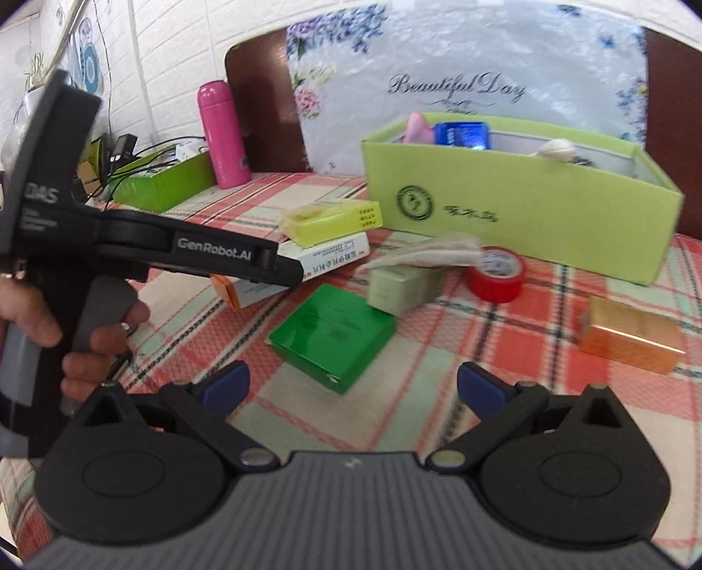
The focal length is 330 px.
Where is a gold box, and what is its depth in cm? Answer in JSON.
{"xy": [630, 333], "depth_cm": 14.5}
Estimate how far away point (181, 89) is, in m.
0.58
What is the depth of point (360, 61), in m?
0.36
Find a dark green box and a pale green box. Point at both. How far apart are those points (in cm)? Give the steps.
Dark green box: at (334, 336), depth ≈ 19.3 cm
Pale green box: at (404, 285), depth ≈ 18.9 cm
Offset in the image plane ≈ 5.1 cm
Depth offset = 19.3 - 18.9 = 0.4 cm
Total distance = √(offset in the image plane² + depth offset²) = √(5.1² + 0.4²) = 5.1 cm
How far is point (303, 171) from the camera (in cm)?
53.0
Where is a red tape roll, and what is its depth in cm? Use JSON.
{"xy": [496, 274], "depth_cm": 21.4}
